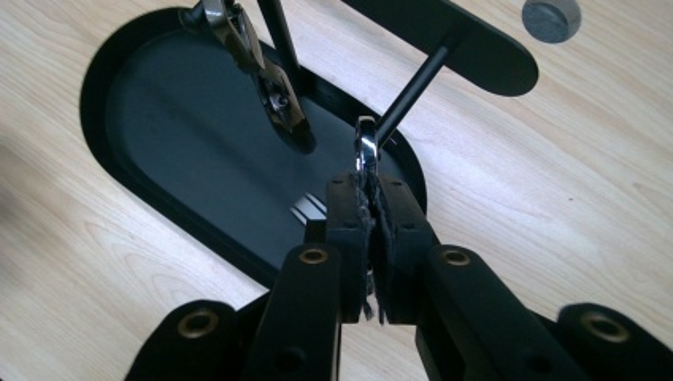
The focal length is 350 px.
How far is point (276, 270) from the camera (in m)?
0.28
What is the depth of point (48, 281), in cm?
29.0
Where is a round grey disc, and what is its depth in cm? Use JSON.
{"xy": [551, 18], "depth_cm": 29.5}
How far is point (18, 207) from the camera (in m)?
0.30
